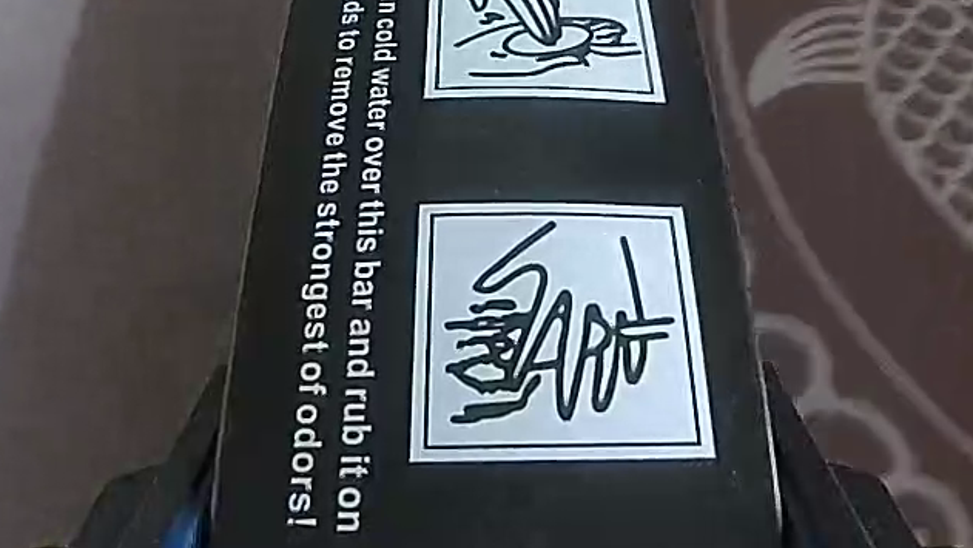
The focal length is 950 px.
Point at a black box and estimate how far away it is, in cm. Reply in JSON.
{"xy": [494, 340], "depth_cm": 9.5}
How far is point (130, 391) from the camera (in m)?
0.13
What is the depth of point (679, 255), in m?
0.10
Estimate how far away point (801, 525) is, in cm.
8.3
